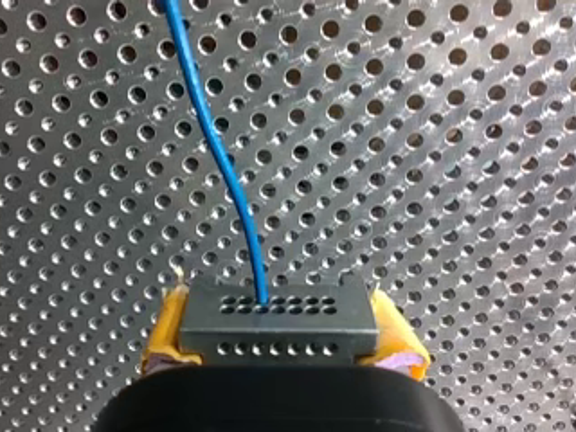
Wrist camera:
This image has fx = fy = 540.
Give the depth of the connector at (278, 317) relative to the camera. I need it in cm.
11.3
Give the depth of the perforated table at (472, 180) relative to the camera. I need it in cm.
30.0
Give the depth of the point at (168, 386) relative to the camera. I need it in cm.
8.1
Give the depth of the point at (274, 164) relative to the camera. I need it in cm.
29.4
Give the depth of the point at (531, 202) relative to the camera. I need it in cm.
30.6
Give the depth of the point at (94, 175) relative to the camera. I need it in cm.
29.7
